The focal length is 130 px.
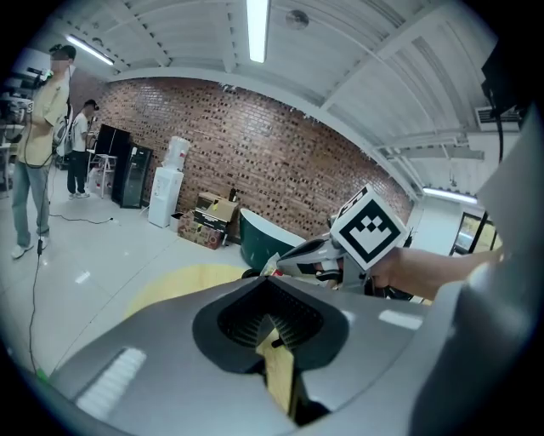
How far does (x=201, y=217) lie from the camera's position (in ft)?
5.282

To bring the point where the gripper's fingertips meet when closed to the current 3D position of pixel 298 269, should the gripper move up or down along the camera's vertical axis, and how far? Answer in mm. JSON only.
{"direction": "down", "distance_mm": 27}

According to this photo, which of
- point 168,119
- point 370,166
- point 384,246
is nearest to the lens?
point 384,246

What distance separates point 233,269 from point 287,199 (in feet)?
5.416

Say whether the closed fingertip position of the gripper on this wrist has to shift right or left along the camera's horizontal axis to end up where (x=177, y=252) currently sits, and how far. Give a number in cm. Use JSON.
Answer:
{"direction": "left", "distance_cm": 115.1}

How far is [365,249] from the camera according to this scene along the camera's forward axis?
0.404 ft

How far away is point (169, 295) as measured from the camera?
0.957ft

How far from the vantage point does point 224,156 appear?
5.858 feet

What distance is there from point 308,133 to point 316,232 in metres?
1.690

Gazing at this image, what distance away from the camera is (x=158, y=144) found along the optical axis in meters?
1.592

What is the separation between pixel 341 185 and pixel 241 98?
2.193 meters

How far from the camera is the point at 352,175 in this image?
6.681ft

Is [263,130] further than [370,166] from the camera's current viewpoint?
No

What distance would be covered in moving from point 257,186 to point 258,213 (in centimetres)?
43.5

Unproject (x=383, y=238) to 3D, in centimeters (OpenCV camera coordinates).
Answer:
(12.5, 2.4, 11.4)

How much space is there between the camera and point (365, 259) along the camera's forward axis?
4.87 inches

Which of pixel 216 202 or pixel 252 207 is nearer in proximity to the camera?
pixel 216 202

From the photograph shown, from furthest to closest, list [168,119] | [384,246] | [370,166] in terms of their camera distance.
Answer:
[370,166] > [168,119] > [384,246]

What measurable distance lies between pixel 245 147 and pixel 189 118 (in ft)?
3.569

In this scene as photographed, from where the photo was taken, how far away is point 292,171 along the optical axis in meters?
1.937

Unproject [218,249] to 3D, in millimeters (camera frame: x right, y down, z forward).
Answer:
(-763, 494, 1801)

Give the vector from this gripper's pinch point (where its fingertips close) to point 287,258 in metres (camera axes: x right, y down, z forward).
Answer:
(0.020, 0.014, 0.091)

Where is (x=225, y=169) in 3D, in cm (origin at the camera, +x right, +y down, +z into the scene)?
(-67.9, -72.8, 183.6)

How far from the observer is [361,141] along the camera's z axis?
1.867m

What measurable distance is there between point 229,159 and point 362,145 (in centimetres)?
235.1

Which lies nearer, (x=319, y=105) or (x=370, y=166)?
(x=319, y=105)

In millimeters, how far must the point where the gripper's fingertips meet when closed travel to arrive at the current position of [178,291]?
407
